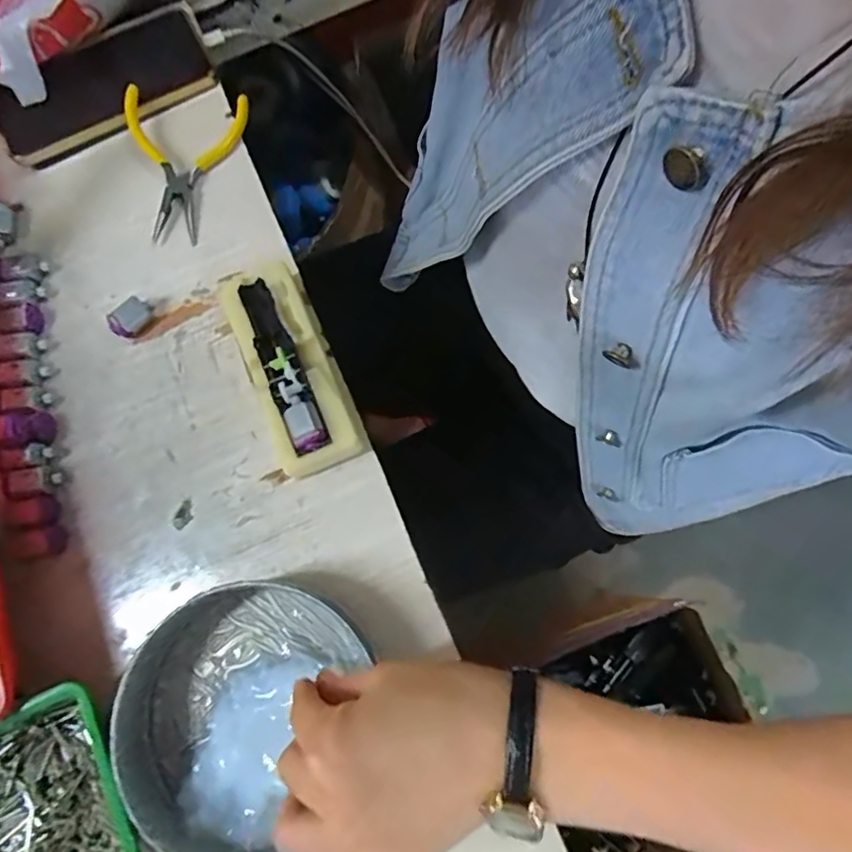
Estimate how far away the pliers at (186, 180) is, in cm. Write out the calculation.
Edge pixels: (245, 94), (154, 243)
True size across the view ~ 12.6 cm
Size in the image = sqrt((245 - 154)**2 + (243 - 94)**2) = 175 px
Focal length ~ 580 px
Depth = focal length * true size / size in the image = 580 * 12.6 / 175 = 41.8 cm
